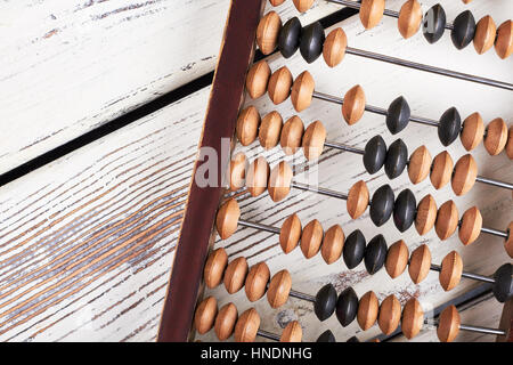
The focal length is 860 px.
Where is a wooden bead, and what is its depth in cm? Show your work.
Pixel: (227, 218)
Edge pixels: (222, 238), (233, 199)
Span in pixels = √((233 − 222)² + (238 − 199)²) = 41 px
Actual span ≈ 2.4 cm
Distance from the camera = focal length × actual span ÷ span in pixels = 860 × 2.4 ÷ 41 = 50.3 cm
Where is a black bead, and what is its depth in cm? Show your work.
Pixel: (382, 205)
Edge pixels: (376, 226), (387, 184)
Span in pixels = √((387 − 376)² + (226 − 184)²) = 43 px
Actual span ≈ 2.5 cm
Distance from the camera = focal length × actual span ÷ span in pixels = 860 × 2.5 ÷ 43 = 50.0 cm
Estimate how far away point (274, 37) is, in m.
0.497
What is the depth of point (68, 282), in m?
0.558
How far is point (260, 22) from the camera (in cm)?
49.4
